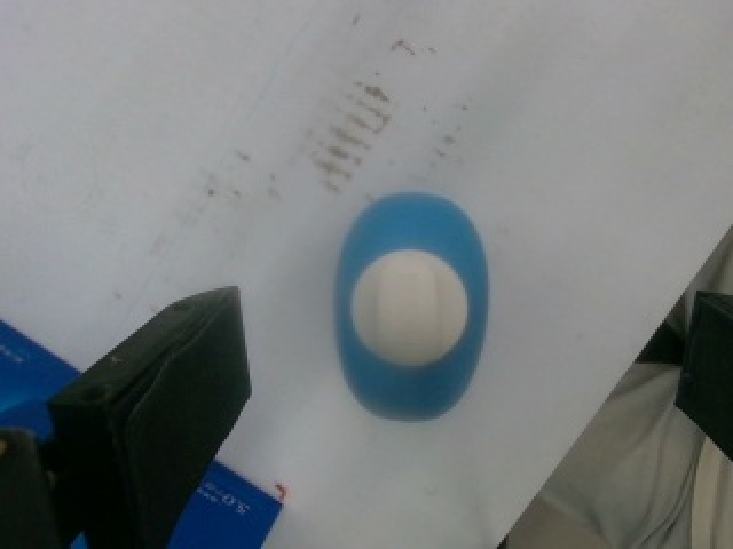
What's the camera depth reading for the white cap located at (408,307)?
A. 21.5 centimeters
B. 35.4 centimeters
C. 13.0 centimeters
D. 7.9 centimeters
C.
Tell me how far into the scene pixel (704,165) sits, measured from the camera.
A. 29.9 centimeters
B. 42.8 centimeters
A.
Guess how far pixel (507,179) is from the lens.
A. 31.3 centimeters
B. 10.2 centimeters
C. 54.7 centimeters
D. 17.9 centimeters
A.
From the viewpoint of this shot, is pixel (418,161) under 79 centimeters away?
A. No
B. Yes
B.
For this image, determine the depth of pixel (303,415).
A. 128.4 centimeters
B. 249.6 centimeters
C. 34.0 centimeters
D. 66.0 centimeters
C.
